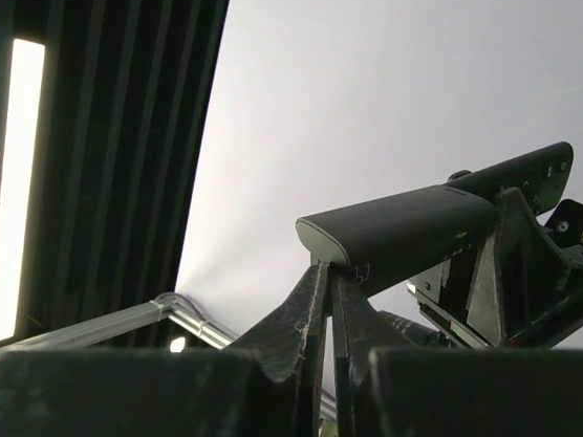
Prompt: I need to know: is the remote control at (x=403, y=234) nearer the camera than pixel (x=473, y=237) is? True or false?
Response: true

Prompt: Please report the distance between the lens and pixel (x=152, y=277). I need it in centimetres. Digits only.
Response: 274.1

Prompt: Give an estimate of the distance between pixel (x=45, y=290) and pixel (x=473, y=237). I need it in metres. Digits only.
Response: 2.345

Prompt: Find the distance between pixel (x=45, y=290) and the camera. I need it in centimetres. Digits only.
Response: 217.9

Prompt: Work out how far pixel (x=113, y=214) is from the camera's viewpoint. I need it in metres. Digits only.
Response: 2.374

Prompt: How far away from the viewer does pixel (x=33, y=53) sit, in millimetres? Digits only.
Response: 1699

